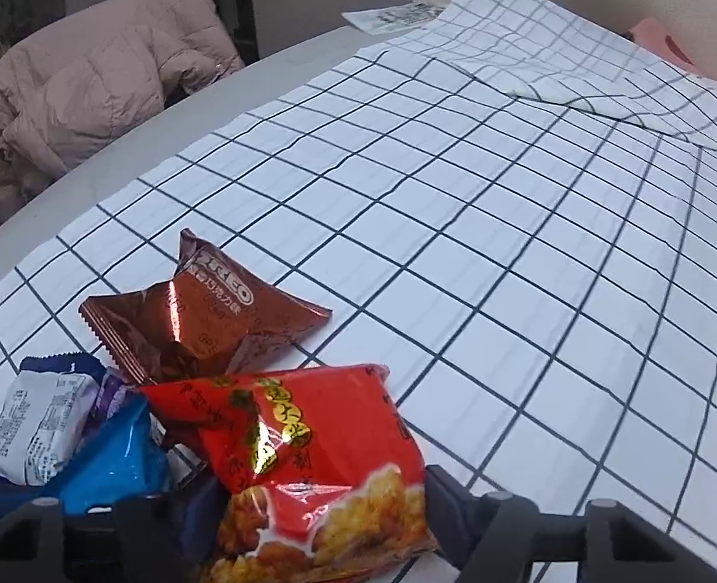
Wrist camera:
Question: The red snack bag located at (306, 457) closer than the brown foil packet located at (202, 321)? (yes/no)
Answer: Yes

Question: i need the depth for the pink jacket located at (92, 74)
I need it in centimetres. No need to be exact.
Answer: 72

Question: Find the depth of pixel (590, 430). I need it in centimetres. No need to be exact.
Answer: 21

